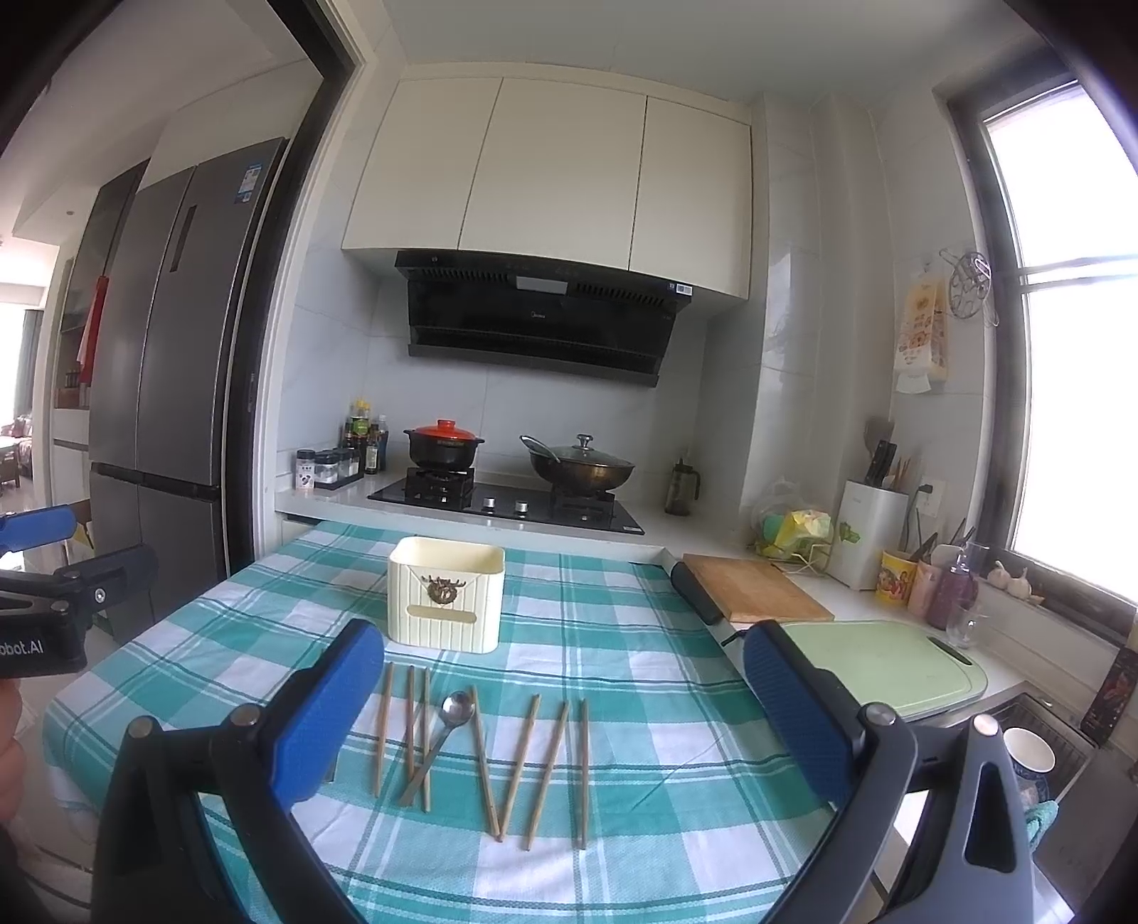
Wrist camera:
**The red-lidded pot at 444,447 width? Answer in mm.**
204 mm or so.

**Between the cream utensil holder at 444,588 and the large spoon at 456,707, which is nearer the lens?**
Should be the large spoon.

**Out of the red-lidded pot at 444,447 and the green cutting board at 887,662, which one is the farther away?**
The red-lidded pot, it's more distant.

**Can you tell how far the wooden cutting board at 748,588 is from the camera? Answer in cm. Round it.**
76 cm or so.

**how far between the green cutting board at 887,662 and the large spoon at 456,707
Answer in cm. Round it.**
~61 cm

